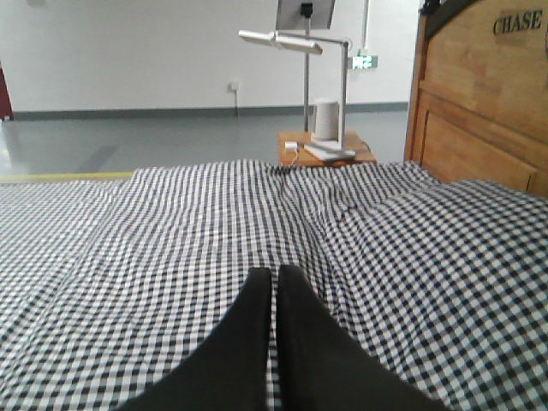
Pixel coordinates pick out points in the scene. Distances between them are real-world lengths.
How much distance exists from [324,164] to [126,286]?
105.2 cm

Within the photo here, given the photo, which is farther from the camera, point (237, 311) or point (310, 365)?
point (237, 311)

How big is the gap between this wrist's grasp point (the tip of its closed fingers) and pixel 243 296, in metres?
0.03

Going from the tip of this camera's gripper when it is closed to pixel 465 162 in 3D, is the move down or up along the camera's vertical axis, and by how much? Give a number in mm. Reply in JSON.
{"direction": "up", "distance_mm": 114}

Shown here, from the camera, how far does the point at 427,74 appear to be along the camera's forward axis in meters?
1.40

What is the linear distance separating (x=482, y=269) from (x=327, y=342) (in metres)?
0.69

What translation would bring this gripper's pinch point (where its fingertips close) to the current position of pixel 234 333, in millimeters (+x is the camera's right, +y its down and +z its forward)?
(-8, -3, -40)

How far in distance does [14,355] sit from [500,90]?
1.12 metres

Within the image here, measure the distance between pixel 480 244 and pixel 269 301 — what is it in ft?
2.36

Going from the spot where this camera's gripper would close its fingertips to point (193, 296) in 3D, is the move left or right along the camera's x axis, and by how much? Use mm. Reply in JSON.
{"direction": "left", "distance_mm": 144}

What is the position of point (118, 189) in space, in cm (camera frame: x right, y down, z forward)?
(-53.0, -0.9, 143.4)

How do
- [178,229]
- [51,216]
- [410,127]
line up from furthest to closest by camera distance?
[410,127], [51,216], [178,229]

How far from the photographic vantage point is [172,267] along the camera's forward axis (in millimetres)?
841

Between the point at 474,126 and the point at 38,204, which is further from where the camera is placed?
the point at 38,204

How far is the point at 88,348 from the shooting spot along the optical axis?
63.9 centimetres

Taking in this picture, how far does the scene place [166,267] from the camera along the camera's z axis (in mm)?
844

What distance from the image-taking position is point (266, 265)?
32.41 inches

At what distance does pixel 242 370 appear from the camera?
68 millimetres

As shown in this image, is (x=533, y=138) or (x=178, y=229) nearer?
(x=533, y=138)

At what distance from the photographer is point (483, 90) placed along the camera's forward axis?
106.5 cm

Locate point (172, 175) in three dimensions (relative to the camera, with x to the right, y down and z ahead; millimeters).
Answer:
(-331, -52, 1358)

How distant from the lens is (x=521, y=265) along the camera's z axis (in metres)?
0.66

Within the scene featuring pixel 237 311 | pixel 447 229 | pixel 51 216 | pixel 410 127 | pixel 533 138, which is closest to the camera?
pixel 237 311

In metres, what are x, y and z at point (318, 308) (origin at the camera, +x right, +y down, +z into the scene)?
(0.009, 0.025, 0.091)

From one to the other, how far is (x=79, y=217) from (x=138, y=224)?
30.0 cm

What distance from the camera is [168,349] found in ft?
2.04

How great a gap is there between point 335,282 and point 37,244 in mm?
772
